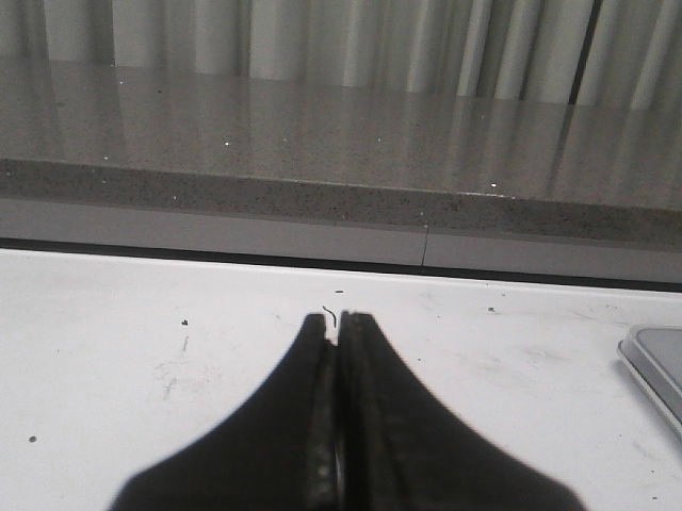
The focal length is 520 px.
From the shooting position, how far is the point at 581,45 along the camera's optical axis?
1.071m

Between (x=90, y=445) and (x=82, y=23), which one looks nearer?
(x=90, y=445)

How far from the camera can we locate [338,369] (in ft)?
0.359

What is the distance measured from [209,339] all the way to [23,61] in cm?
91.2

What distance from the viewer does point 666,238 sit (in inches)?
20.93

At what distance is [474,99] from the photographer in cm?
107.3

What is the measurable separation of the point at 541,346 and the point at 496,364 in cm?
5.6

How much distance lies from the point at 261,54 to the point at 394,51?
278 millimetres

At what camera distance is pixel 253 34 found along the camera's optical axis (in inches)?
42.39

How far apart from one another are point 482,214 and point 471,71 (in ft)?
2.171

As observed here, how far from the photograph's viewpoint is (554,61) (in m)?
1.084

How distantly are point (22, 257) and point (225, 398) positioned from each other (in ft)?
0.967

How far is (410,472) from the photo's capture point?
0.062 m

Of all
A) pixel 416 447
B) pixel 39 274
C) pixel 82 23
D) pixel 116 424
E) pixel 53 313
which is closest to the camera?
pixel 416 447

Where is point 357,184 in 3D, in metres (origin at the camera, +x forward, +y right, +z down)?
(0.515, 0.015, -0.047)

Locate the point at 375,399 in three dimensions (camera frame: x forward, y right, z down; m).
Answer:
(0.082, 0.005, 0.026)

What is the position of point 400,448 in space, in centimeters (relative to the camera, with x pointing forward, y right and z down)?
(6.7, 0.7, 2.8)

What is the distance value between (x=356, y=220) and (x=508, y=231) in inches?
6.10

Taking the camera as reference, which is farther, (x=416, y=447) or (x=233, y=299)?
(x=233, y=299)

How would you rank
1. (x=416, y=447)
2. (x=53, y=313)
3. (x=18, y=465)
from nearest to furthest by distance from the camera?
(x=416, y=447), (x=18, y=465), (x=53, y=313)

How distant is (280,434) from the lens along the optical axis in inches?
2.76

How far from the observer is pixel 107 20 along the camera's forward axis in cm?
108.6
